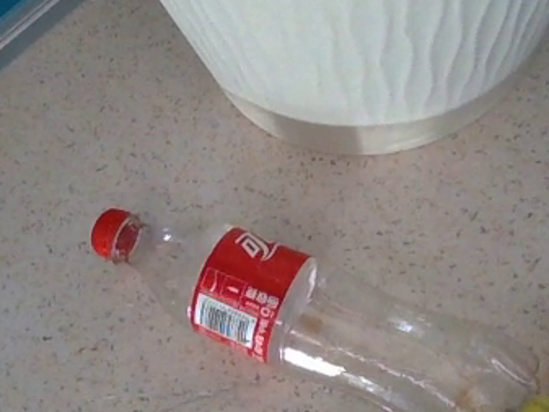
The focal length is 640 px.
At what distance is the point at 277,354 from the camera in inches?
12.75

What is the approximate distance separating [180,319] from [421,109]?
0.184 meters

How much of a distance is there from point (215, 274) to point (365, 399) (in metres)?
0.108

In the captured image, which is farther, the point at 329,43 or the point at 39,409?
the point at 39,409

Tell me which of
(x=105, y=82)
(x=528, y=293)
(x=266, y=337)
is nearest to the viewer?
(x=266, y=337)

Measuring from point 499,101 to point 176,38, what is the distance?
22.1 centimetres

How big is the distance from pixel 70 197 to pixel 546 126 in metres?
0.301

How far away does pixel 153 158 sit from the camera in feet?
1.393

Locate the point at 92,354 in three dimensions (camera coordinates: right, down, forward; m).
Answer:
(-0.113, 0.092, 0.387)

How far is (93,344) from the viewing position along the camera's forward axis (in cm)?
38.9

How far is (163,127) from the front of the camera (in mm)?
431

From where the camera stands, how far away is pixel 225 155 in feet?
1.363

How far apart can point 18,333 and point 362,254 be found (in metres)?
0.224

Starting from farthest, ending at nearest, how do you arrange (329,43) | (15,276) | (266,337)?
(15,276)
(266,337)
(329,43)

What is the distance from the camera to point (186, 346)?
37.9 cm

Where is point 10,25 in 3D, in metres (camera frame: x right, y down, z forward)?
(-0.223, -0.153, 0.514)

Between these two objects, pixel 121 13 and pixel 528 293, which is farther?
pixel 121 13

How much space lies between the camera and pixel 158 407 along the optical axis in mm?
370

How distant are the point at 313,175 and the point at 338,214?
0.097 feet

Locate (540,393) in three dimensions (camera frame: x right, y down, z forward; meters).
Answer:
(0.132, 0.094, 0.338)

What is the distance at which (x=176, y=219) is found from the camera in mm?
407

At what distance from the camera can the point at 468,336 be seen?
35.3 centimetres

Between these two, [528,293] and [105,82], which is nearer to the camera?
[528,293]
